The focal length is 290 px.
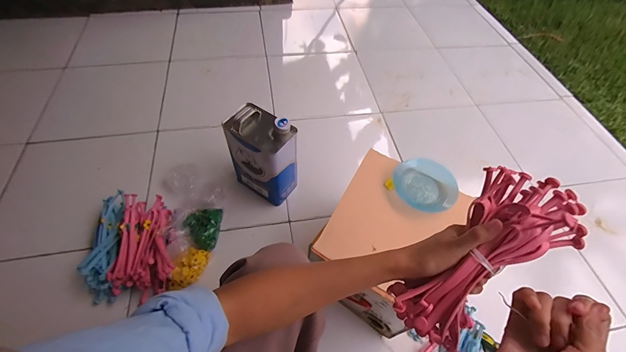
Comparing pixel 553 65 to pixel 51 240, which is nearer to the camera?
pixel 51 240

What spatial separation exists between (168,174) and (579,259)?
1160mm

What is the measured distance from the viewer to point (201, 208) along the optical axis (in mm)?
779

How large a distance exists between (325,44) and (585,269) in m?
1.785

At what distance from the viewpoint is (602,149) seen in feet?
3.317

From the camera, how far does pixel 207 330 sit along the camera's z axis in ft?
0.859

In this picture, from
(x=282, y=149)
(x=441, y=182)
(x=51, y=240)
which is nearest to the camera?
(x=441, y=182)

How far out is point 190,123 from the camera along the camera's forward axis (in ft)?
3.624

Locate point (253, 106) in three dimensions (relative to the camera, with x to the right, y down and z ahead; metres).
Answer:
(-0.146, -0.170, 0.715)

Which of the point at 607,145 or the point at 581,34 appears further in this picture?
the point at 581,34

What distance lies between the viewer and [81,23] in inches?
46.53

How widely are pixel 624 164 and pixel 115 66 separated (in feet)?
6.065

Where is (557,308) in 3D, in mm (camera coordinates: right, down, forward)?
(216, 117, 256)

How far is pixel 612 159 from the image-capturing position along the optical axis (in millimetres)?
985

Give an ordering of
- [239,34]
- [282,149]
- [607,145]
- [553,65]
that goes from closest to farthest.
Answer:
1. [282,149]
2. [607,145]
3. [239,34]
4. [553,65]

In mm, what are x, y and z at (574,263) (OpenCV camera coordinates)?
(724, 243, 804)

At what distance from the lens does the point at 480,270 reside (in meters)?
0.297

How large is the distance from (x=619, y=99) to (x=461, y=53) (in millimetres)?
966

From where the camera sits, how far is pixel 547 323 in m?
0.246

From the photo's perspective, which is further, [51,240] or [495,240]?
[51,240]

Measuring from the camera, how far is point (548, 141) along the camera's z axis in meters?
1.035

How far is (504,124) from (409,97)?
0.359 m

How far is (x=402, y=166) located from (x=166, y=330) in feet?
1.662
